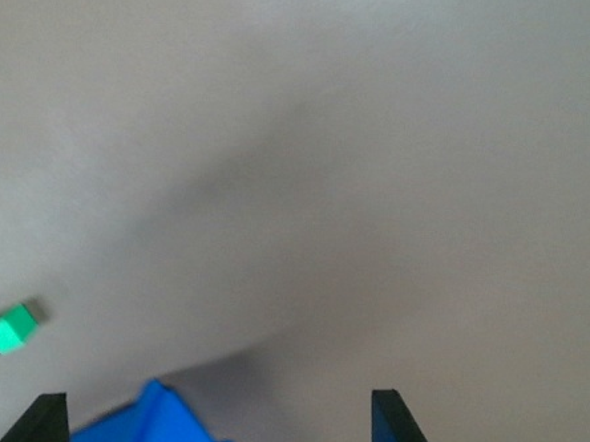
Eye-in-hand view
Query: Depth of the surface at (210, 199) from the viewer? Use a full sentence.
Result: In this image, the depth of the surface at (210, 199) is roughly 51.0 centimeters.
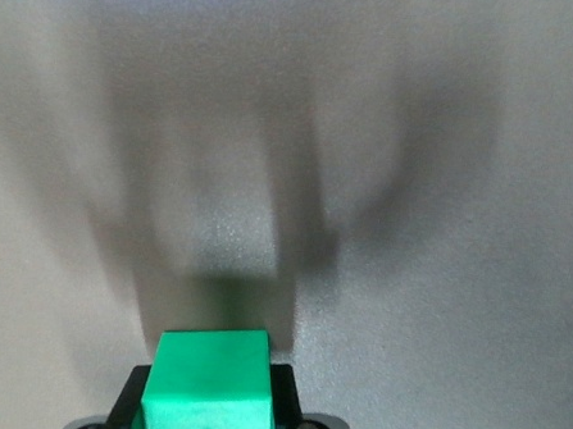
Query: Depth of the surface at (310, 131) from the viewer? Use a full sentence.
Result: In this image, the depth of the surface at (310, 131) is roughly 13.4 centimeters.
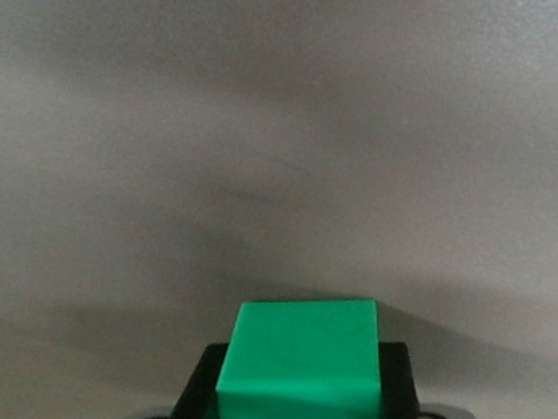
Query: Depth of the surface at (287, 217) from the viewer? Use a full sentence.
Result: In this image, the depth of the surface at (287, 217) is roughly 16.1 centimeters.
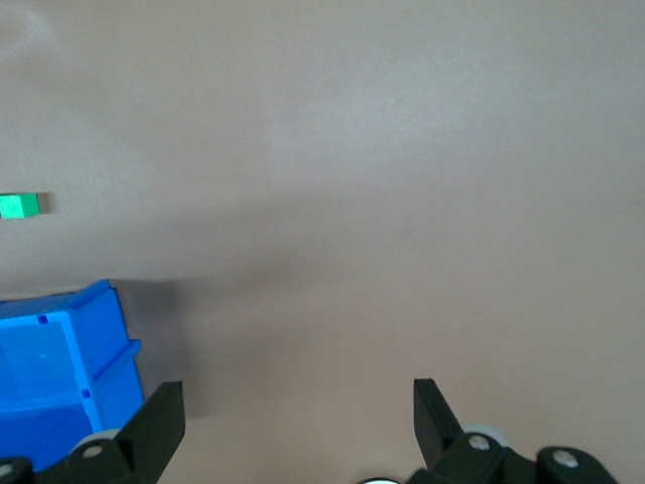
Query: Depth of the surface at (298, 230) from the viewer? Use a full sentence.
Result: In this image, the depth of the surface at (298, 230) is roughly 64.1 centimeters.
